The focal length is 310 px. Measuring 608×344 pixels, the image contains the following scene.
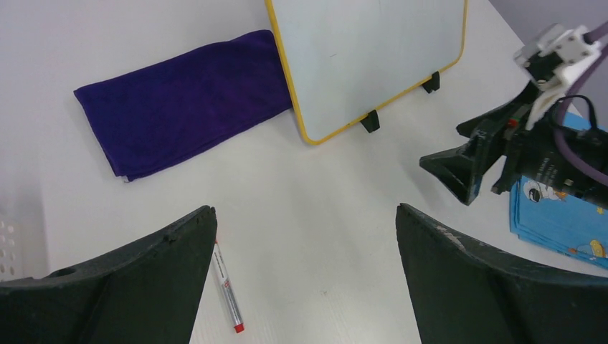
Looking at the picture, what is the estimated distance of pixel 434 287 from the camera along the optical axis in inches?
4.06

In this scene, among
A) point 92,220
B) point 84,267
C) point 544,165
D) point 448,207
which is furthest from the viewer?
point 448,207

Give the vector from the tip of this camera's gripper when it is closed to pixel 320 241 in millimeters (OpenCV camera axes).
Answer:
(17, 69, 244)

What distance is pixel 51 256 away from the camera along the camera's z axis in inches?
12.94

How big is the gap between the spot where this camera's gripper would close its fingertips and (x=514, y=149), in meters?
0.239

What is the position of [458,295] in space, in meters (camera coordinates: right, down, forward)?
(0.042, 0.035, 0.087)

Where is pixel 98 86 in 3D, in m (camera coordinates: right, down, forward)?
(-0.278, -0.115, 0.406)

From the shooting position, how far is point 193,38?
0.492 metres

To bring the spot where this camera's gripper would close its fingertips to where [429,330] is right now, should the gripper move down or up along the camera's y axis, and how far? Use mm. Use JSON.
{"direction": "down", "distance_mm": 36}

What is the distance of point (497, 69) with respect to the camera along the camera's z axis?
60.9 centimetres

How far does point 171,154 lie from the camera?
1.291 ft

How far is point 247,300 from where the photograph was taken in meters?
0.348

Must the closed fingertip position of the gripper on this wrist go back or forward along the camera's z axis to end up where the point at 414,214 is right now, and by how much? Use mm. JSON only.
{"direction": "back", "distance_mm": 25}

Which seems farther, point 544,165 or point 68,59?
point 68,59

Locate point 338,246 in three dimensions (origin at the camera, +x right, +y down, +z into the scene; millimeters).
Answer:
(37, 93, 395)

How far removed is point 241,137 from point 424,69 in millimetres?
311

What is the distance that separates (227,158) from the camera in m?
0.417

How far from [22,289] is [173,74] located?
0.447 m

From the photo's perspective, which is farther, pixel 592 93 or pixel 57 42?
pixel 592 93

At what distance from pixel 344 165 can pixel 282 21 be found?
8.12 inches

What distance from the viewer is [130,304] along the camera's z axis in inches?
3.01

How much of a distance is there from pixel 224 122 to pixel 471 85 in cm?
45.4

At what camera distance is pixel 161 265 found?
0.093 meters

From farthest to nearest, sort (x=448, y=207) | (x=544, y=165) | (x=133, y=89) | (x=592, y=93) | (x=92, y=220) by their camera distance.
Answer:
(x=592, y=93), (x=448, y=207), (x=133, y=89), (x=92, y=220), (x=544, y=165)

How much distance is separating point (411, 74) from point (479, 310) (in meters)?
0.466

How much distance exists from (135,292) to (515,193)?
1.791ft

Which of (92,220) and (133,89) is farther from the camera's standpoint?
(133,89)
